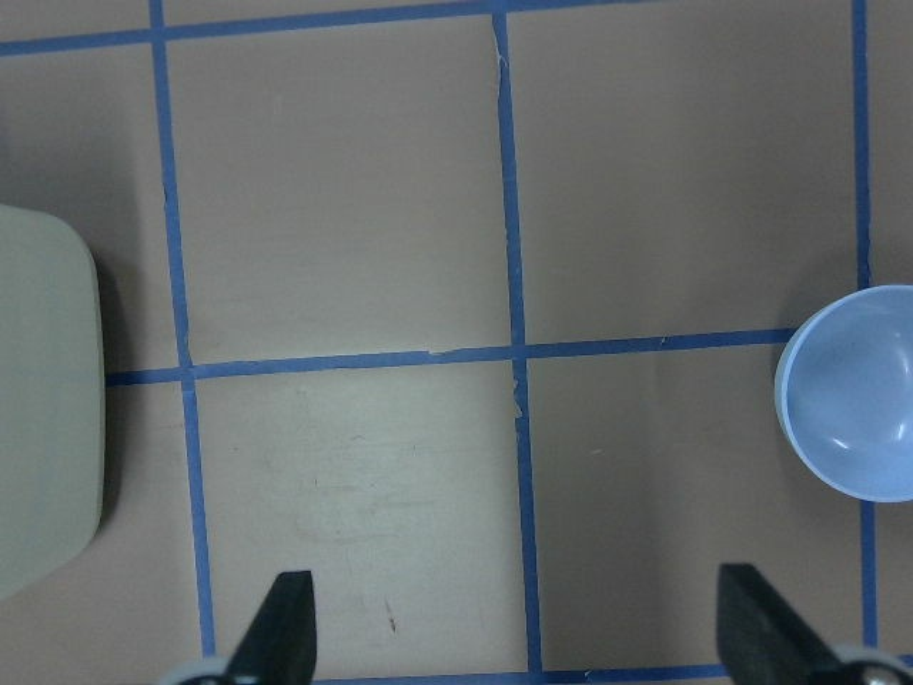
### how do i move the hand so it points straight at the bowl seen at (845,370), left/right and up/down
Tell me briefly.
Go 0.252 m right and 0.006 m up.

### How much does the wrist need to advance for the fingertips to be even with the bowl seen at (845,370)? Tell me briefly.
Estimated 0.303 m.

